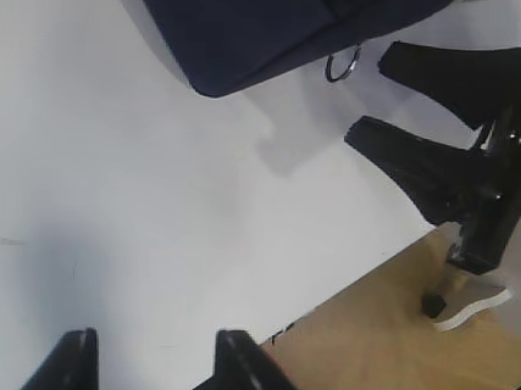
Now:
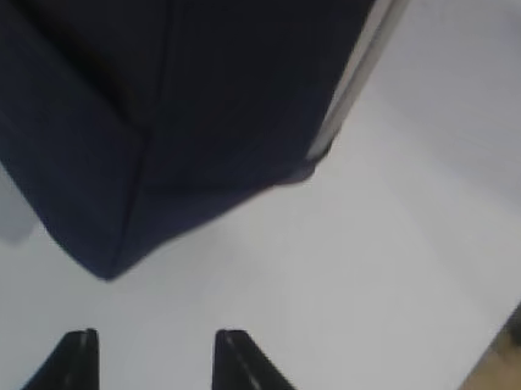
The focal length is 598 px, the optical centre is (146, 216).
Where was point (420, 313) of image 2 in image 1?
[386, 190]
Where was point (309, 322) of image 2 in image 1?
[301, 168]
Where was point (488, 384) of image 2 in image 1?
[388, 333]
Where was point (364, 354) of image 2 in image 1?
[334, 206]
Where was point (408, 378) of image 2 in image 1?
[360, 235]
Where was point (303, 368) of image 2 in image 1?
[285, 201]
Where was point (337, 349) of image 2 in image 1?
[315, 195]
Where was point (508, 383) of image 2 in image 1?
[405, 337]
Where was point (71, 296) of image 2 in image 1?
[124, 82]
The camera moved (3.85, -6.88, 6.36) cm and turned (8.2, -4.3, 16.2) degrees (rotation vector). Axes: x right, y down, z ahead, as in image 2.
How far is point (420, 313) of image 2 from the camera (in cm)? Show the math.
Match in image 1: (386, 190)
Lens distortion: small
Corrected for the turn = (386, 190) rotated by (-8.2, 4.3, -16.2) degrees = (433, 201)
Disparity in y = 201 - 313 = -112 px
Pixels from centre = 201 - 216 = -15 px
Depth = (focal length * move down - pixels from centre * move ahead) / disparity = (598 * (-6.88) - (-15) * 6.36) / (-112) = (-4114.24 - (-95.4)) / (-112) = -4018.84 / (-112) = 35.9 cm
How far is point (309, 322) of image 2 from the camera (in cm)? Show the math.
Match in image 1: (301, 168)
Lens distortion: small
Corrected for the turn = (301, 168) rotated by (-8.2, 4.3, -16.2) degrees = (340, 204)
Disparity in y = 204 - 322 = -118 px
Pixels from centre = 204 - 216 = -12 px
Depth = (focal length * move down - pixels from centre * move ahead) / disparity = (598 * (-6.88) - (-12) * 6.36) / (-118) = (-4114.24 - (-76.32)) / (-118) = -4037.92 / (-118) = 34.2 cm
